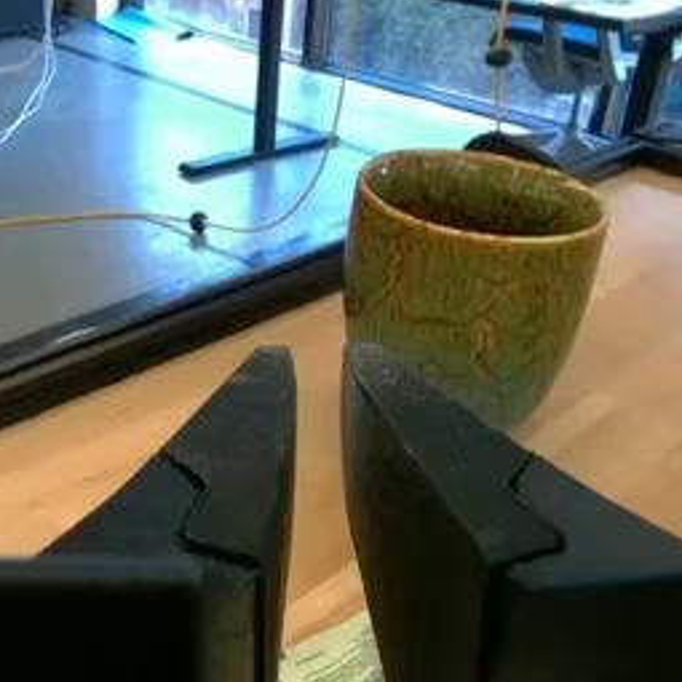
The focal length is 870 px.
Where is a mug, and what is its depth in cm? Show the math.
Position in the image: (477, 282)
Edges: (345, 248), (585, 314)
Apparent span = √((585 − 345)² + (314 − 248)²) = 249 px
Actual span ≈ 9.6 cm
Distance from the camera = focal length × actual span / apparent span = 870 × 9.6 / 249 = 33.5 cm
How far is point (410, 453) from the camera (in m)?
0.08
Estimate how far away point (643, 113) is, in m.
2.39
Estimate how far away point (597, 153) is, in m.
0.75
